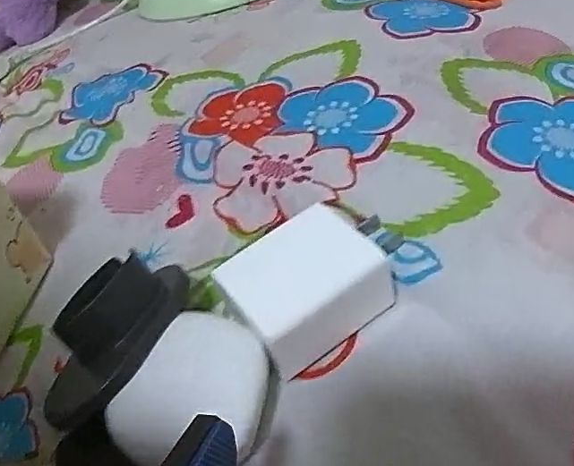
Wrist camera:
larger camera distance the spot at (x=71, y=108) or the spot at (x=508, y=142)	the spot at (x=71, y=108)
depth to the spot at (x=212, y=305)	20.0 cm
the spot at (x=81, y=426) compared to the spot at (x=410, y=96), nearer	the spot at (x=81, y=426)
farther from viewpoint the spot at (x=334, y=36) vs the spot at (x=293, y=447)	the spot at (x=334, y=36)
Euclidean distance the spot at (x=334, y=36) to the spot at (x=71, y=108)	18.8 cm
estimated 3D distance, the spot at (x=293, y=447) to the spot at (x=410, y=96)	19.0 cm
